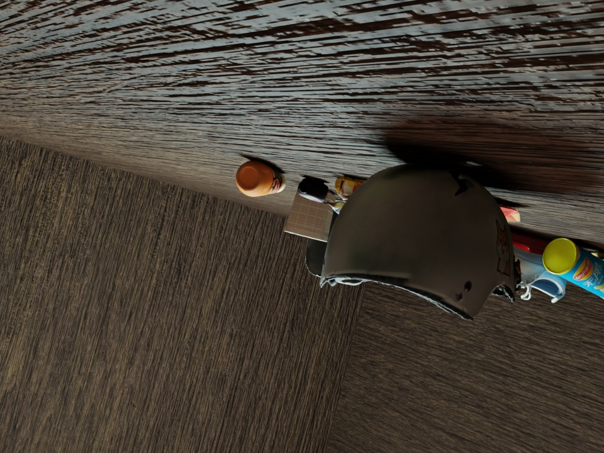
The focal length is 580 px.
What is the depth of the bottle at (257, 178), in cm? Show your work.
Edges: (235, 178), (285, 178)
Real size: about 9.5 cm
Size in the image = 285 - 235 = 50 px
Distance from the camera = focal length * real size / size in the image = 580 * 9.5 / 50 = 110.2 cm
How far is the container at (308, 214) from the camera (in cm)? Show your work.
Edges: (289, 211), (331, 225)
Real size: about 9.9 cm
Size in the image = sqrt((331 - 289)^2 + (225 - 211)^2) = 44 px
Distance from the camera = focal length * real size / size in the image = 580 * 9.9 / 44 = 130.5 cm
